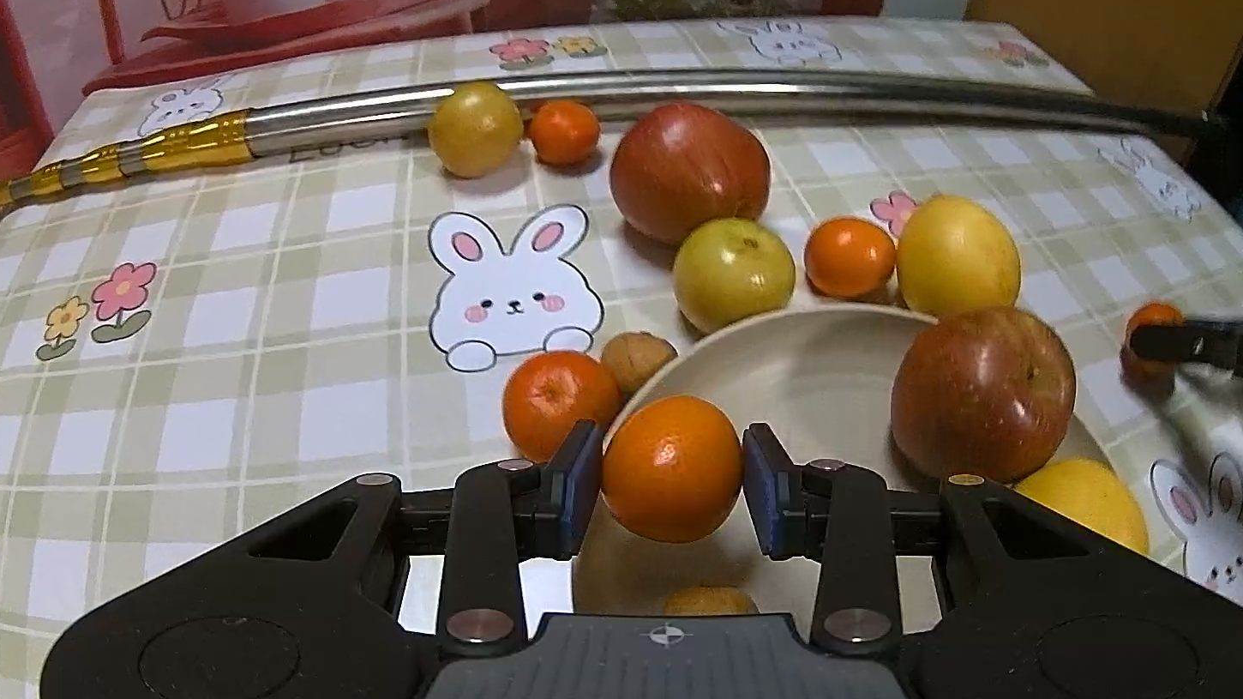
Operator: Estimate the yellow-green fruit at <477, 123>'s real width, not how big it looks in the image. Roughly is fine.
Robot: about 5 cm
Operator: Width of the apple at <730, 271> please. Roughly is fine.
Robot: about 5 cm
